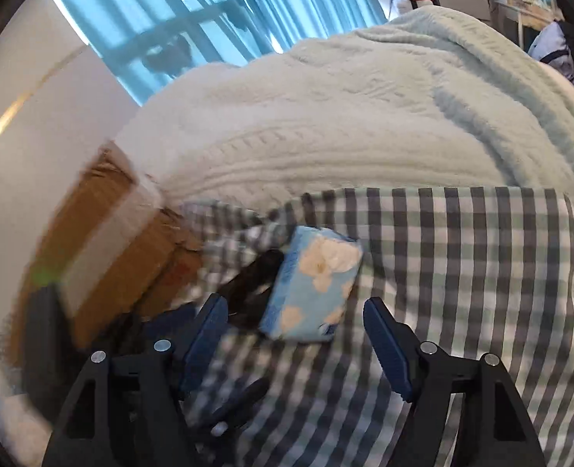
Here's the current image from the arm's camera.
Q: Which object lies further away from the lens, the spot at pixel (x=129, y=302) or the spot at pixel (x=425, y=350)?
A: The spot at pixel (x=129, y=302)
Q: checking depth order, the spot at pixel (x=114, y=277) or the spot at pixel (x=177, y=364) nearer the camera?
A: The spot at pixel (x=177, y=364)
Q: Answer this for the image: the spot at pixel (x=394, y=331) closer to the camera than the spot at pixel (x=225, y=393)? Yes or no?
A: Yes
